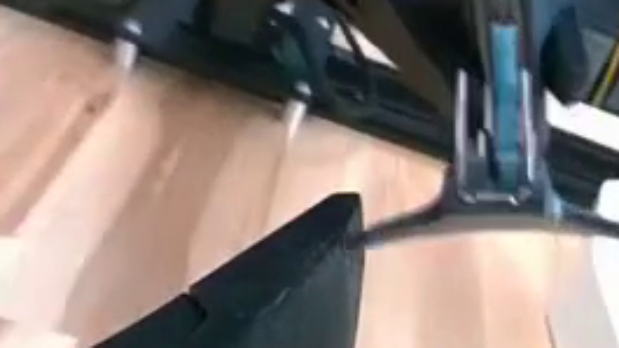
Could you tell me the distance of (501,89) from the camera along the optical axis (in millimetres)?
91

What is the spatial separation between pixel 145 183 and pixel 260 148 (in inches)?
3.06

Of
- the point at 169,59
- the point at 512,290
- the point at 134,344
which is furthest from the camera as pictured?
the point at 169,59

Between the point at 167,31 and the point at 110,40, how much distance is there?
0.116 ft

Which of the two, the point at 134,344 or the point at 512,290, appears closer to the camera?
the point at 134,344

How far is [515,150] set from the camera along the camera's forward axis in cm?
8.8

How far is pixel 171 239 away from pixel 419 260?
0.433 feet

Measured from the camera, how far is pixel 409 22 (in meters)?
0.113

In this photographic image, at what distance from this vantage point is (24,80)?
44.4 cm

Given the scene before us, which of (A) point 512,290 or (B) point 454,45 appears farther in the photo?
(A) point 512,290

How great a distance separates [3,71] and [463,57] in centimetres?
38.7

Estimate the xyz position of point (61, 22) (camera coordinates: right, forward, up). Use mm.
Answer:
(-148, 496, 95)

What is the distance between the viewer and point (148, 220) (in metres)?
0.388

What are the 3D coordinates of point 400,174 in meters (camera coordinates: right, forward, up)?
(0.059, 0.487, 0.000)

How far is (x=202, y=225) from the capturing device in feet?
1.298

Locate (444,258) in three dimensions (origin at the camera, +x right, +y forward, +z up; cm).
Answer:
(7.8, 43.2, -4.8)

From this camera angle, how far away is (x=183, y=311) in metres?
0.076

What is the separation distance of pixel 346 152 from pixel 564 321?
17.3 centimetres

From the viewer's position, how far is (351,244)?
9.7 cm

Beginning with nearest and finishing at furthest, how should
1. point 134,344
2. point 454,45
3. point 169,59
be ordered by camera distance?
point 134,344
point 454,45
point 169,59

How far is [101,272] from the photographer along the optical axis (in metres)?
0.354

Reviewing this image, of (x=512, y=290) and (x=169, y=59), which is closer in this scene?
(x=512, y=290)

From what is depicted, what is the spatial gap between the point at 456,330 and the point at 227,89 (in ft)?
0.704
